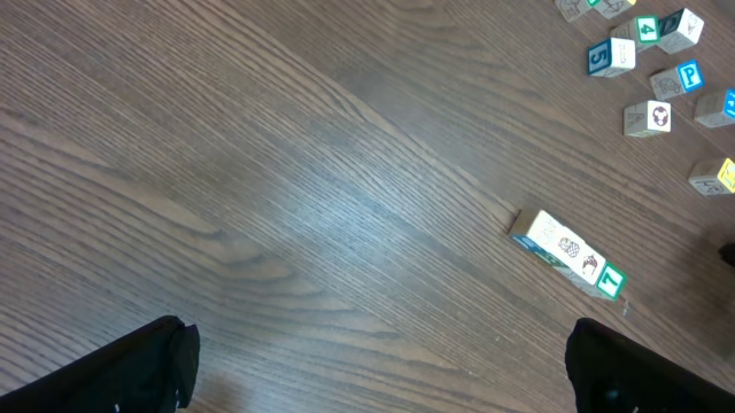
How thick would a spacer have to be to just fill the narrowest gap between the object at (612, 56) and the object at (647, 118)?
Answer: About 1.4 inches.
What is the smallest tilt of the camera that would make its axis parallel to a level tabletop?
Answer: About 75 deg.
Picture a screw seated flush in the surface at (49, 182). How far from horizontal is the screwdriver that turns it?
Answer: About 90 deg.
